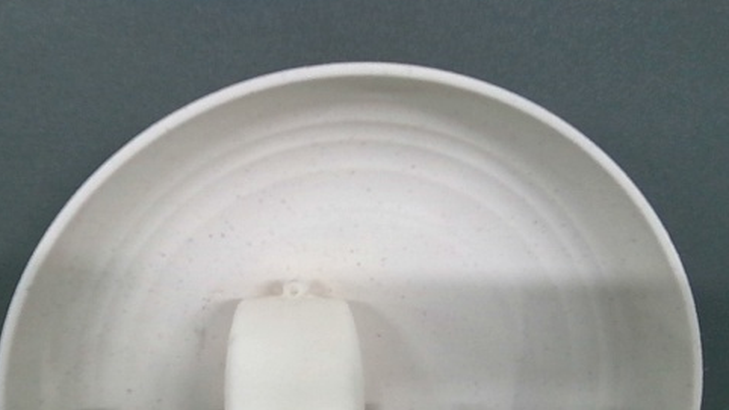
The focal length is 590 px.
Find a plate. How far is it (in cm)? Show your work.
Position in the image: (505, 270)
Edges: (1, 336), (697, 332)
Size in the image = √((697 - 1)² + (336 - 332)²) = 696 px
True size ≈ 19.3 cm
Distance = focal length × true size / size in the image = 590 × 19.3 / 696 = 16.4 cm
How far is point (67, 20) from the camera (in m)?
0.16
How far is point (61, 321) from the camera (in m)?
0.16
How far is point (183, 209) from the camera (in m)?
0.17
